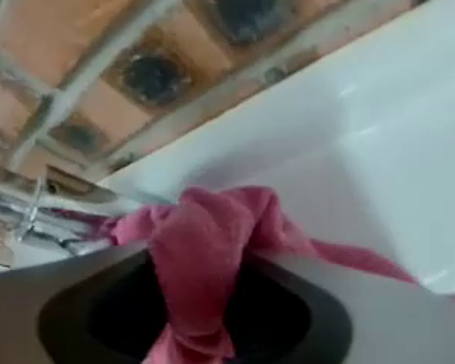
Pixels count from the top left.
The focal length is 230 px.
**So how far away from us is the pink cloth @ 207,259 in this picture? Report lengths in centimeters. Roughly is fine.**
about 9 centimeters

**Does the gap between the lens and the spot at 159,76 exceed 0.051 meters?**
yes

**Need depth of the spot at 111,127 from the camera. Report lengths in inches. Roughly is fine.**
about 6 inches

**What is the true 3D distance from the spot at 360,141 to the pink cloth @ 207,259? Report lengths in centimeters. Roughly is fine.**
about 9 centimeters

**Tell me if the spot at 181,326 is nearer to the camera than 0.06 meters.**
no

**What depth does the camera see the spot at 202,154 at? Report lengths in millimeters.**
about 153 millimeters

